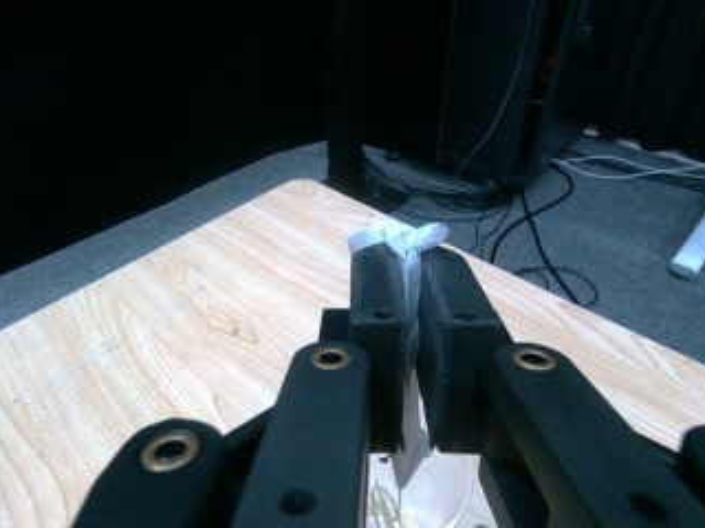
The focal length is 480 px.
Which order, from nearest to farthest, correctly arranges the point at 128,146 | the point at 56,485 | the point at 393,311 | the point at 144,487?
the point at 144,487
the point at 393,311
the point at 56,485
the point at 128,146

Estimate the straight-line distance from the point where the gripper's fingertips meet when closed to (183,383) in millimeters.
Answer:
268

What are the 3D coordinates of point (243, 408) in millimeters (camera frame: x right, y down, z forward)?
(-73, 96, 320)

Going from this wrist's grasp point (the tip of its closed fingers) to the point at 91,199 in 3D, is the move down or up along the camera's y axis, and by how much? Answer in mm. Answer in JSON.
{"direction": "up", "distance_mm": 169}

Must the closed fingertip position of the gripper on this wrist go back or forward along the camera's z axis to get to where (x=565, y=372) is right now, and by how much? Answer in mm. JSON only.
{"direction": "back", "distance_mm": 45}

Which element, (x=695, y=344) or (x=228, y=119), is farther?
(x=228, y=119)

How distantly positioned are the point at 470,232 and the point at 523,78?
1.515ft

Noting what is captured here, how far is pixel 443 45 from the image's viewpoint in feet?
4.486

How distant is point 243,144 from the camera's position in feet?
4.885

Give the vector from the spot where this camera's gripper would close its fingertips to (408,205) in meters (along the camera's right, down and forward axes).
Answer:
(0.180, -0.203, 1.504)

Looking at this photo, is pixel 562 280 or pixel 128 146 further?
pixel 562 280

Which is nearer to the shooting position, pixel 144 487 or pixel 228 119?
pixel 144 487

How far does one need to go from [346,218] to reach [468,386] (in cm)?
41.9

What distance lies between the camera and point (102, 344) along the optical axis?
0.365 meters

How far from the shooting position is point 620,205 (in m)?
1.588

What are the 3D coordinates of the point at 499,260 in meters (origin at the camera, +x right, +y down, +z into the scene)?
(0.423, -0.010, 1.380)

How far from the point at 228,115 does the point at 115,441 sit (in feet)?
4.096

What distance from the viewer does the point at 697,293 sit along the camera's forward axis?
125.1cm

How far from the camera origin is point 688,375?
33.2 cm

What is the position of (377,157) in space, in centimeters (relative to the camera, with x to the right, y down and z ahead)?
(9.5, -40.0, 179.2)

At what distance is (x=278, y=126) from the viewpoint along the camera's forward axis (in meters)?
1.578

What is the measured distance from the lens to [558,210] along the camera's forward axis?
1.572 meters

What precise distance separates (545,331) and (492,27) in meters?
1.138

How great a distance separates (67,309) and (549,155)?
1.570 m

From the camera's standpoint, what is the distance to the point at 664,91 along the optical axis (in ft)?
5.536

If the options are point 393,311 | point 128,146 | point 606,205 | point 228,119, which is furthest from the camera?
point 606,205

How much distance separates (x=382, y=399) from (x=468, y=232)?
4.778ft
